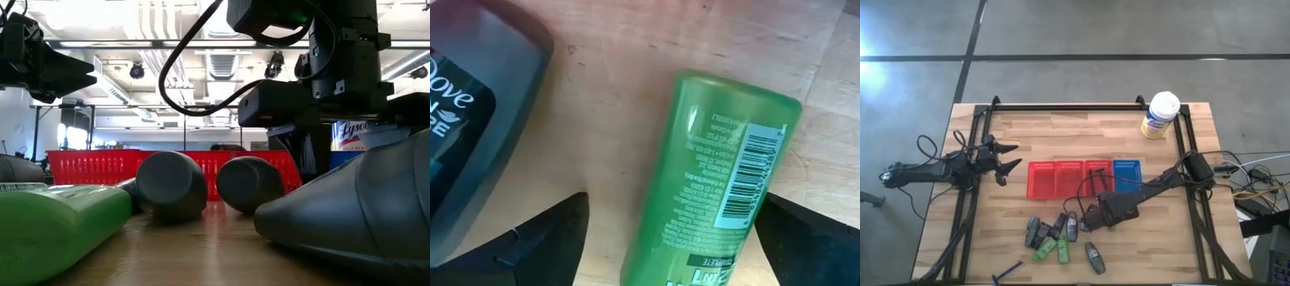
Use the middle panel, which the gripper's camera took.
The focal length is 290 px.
[INFO] the grey Dove bottle at pixel (439,116) L/R of the gripper: left
[INFO] horizontal and vertical TCP correction for the green tube at pixel (717,204) (cm): right 0.8, up 1.6
[INFO] Camera frame vertical offset sign from the gripper's centerline for the grey Dove bottle at pixel (439,116): up
